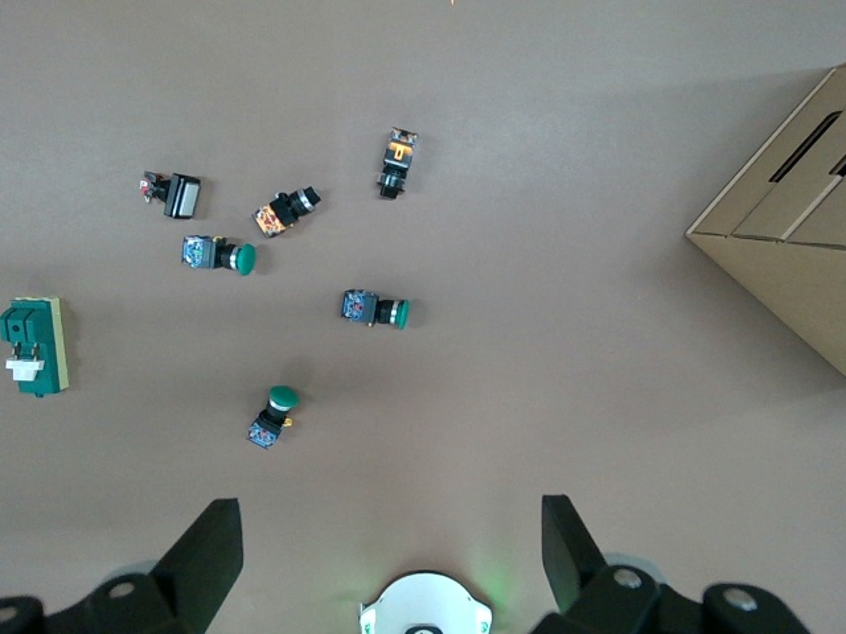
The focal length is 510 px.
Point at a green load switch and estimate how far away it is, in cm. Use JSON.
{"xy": [31, 324], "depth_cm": 60.3}
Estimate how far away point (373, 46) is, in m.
0.577
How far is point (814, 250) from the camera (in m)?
0.411
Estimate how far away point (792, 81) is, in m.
0.580
